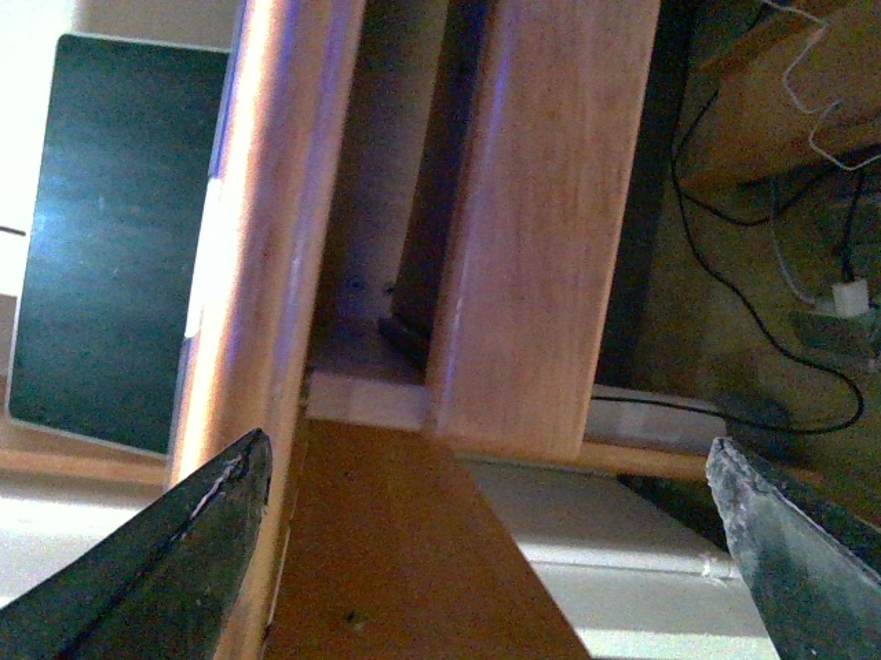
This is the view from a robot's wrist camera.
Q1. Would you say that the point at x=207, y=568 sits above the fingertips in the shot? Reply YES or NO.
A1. NO.

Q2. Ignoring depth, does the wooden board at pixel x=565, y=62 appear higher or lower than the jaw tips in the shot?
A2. Higher.

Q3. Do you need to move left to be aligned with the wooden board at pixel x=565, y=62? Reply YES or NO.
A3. NO.

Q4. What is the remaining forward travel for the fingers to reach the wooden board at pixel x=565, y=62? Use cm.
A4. 8.1 centimeters.

